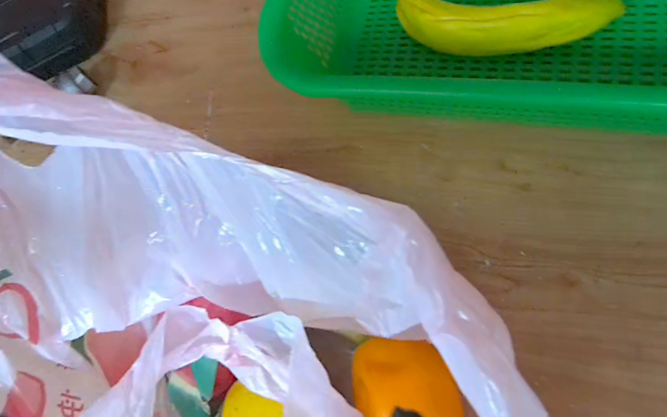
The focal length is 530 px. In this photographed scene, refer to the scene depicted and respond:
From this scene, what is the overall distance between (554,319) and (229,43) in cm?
36.7

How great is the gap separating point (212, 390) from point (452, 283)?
230 mm

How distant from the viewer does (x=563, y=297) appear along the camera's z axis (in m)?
0.39

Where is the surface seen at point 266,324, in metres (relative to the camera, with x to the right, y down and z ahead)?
(-0.035, 0.053, 0.269)

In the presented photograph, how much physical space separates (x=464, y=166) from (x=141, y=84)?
1.158ft

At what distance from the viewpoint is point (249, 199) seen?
0.24 metres

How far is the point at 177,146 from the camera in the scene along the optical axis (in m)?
0.22

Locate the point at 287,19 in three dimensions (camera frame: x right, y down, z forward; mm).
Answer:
(-38, -142, 419)

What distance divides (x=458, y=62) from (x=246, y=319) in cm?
28.1

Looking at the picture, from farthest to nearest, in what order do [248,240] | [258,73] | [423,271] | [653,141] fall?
[258,73] > [653,141] > [248,240] > [423,271]

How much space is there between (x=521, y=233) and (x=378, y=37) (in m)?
0.20

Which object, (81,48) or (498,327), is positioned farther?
(81,48)

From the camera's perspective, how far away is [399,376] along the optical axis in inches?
13.44

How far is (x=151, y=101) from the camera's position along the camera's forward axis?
551 millimetres

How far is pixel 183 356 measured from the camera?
280mm

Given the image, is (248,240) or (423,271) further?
(248,240)

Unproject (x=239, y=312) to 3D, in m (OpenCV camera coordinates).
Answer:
(-0.052, 0.051, 0.288)

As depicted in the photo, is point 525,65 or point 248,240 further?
point 525,65

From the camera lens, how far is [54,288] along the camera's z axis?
0.30 metres

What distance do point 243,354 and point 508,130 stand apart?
0.871 ft

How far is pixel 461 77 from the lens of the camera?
0.45 meters

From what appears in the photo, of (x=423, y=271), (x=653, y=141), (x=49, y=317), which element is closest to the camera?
(x=423, y=271)

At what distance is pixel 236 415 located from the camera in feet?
1.06
